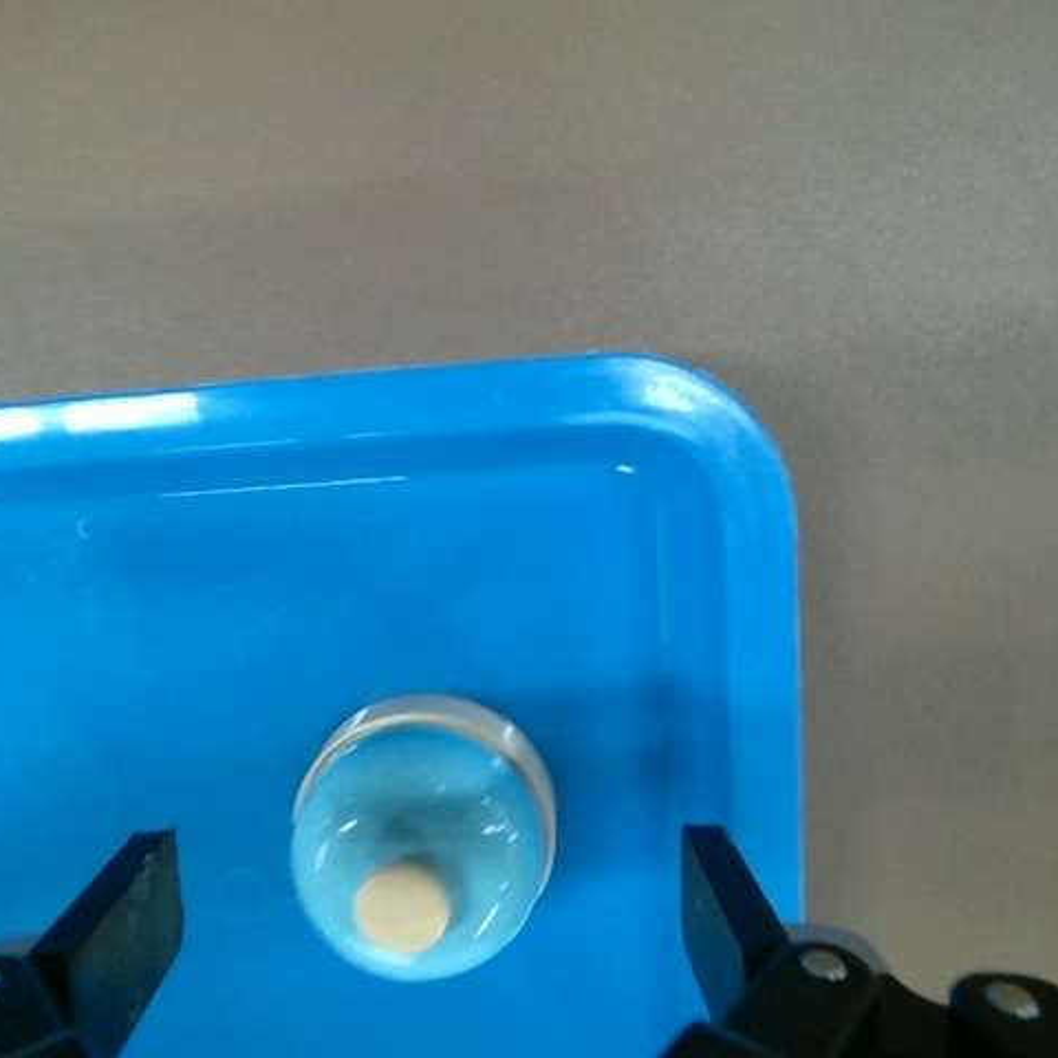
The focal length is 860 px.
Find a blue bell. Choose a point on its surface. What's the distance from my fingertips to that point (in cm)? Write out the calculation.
Where the fingertips would meet: pixel (429, 843), depth ≈ 16.4 cm
Blue bell: pixel (422, 834), depth ≈ 18.3 cm
Ahead = object depth - fingertip depth = 18.3 - 16.4 = 1.9 cm
Right of the fingertips ≈ -0.3 cm
Down from the fingertips ≈ 0.5 cm
Straight-line distance = √(ahead² + right² + down²) = √(1.9² + (-0.3)² + 0.5²) = 2.0 cm
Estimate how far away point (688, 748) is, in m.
0.20
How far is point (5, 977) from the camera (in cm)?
10.4
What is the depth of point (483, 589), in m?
0.21
